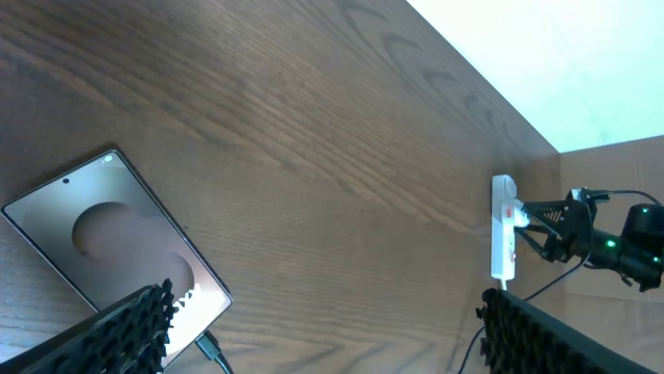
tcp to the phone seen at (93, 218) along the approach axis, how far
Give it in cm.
About 13.7 centimetres

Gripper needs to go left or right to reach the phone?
Left

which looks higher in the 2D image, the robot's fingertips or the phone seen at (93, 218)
The phone seen at (93, 218)

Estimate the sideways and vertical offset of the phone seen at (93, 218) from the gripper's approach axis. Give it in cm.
Left by 17.5 centimetres; down by 5.5 centimetres

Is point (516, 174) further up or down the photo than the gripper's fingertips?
Up

